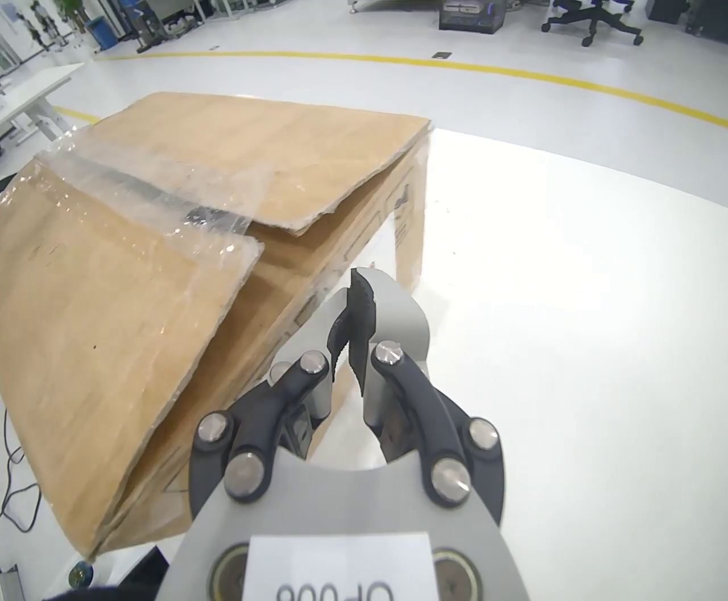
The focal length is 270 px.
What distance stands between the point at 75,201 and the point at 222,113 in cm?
11.6

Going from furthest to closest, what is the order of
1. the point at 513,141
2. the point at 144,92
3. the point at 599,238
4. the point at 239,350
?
the point at 144,92
the point at 513,141
the point at 599,238
the point at 239,350

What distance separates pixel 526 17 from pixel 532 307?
312.0cm

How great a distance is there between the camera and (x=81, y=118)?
103.70 inches

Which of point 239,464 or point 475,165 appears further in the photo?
point 475,165

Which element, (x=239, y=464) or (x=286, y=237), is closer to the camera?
(x=239, y=464)

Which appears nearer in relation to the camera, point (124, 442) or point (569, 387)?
point (124, 442)

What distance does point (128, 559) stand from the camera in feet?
0.667

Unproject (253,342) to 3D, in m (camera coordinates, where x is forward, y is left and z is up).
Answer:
(0.108, 0.040, -0.021)

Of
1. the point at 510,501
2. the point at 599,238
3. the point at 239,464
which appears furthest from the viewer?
the point at 599,238

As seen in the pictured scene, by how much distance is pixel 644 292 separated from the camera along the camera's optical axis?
237mm

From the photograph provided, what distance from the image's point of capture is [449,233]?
31.3cm

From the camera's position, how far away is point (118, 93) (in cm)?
277.6

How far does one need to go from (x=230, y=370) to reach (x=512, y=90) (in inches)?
81.88

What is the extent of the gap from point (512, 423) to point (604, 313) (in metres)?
0.136

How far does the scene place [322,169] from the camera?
13.5 centimetres

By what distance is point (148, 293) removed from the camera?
0.383ft

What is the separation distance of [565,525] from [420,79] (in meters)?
2.209

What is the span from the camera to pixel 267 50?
2502mm

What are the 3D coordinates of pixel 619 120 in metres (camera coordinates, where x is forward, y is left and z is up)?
(1.245, -1.337, 0.852)

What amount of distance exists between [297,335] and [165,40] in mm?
5664

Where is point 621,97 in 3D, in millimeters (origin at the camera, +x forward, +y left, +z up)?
(1341, -1473, 1064)

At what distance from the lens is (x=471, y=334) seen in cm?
25.2
